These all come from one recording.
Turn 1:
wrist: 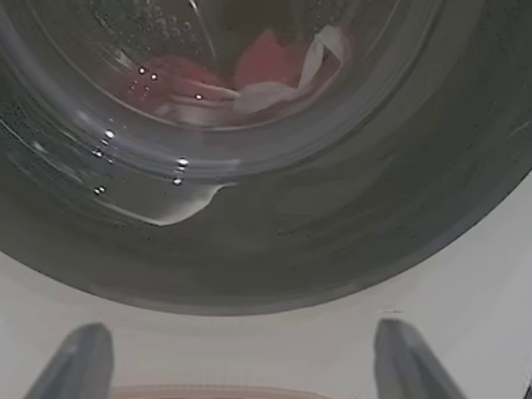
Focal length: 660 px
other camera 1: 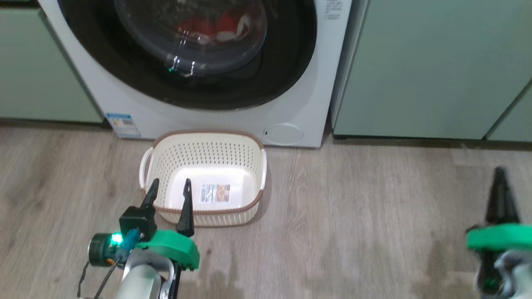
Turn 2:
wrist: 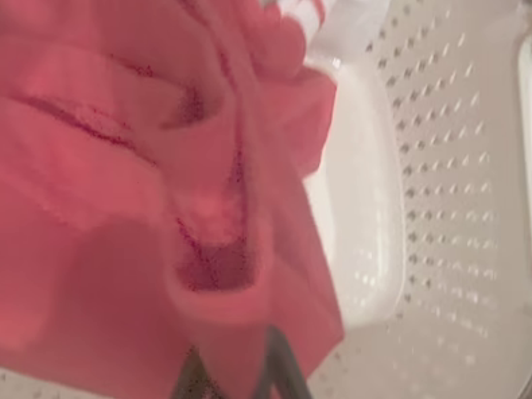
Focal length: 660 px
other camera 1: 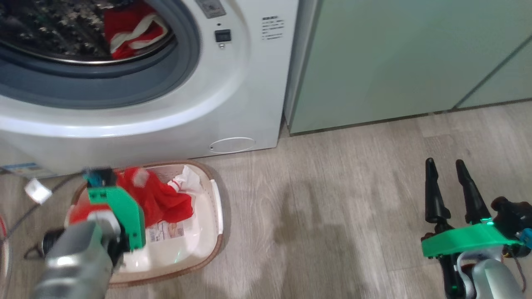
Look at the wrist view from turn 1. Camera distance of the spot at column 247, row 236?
19.6 inches

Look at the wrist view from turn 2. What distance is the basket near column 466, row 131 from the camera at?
11.2 inches

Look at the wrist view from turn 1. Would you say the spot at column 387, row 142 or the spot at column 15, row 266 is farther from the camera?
the spot at column 15, row 266

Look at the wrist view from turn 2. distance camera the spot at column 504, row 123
10.2 inches

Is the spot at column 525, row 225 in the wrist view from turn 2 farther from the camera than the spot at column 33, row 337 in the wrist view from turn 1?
no

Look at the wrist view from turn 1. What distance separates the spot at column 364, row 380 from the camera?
23.8 inches

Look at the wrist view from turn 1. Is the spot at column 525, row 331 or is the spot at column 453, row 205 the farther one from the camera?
the spot at column 525, row 331

